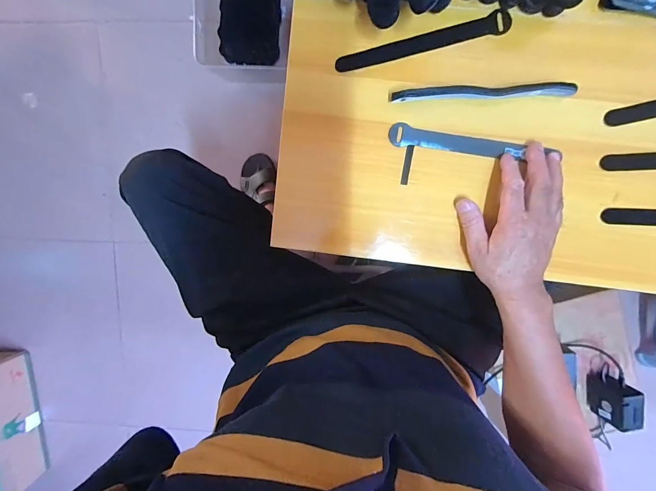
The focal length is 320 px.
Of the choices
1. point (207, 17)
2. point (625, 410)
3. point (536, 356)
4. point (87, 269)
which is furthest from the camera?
point (87, 269)

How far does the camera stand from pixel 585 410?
2.188 feet

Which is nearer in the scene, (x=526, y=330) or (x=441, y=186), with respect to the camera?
(x=526, y=330)

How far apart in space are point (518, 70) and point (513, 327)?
0.970 feet

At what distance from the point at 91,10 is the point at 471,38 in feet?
3.32

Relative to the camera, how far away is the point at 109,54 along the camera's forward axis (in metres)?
0.87

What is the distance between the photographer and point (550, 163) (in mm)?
357

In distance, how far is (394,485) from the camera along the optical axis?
209 millimetres

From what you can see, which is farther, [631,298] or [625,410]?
[631,298]

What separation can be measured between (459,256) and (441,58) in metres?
0.23

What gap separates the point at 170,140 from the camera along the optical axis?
903 mm

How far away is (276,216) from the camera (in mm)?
392

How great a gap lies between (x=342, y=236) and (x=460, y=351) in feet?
0.85

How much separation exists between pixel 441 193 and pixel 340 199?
0.12 m

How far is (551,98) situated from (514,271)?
0.21 m

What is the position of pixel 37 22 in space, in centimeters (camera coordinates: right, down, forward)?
(-78.5, -60.1, 86.4)

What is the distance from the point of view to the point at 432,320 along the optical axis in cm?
47.7

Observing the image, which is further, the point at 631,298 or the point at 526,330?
the point at 631,298

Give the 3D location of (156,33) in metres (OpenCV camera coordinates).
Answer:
(-0.452, -0.558, 0.841)

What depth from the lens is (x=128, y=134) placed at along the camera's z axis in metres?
0.90

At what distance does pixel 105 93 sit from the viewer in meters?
0.89

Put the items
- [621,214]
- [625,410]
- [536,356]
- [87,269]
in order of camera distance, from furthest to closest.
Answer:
[87,269] > [625,410] > [621,214] > [536,356]

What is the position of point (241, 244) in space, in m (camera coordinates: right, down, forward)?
(-0.116, -0.002, 0.423)
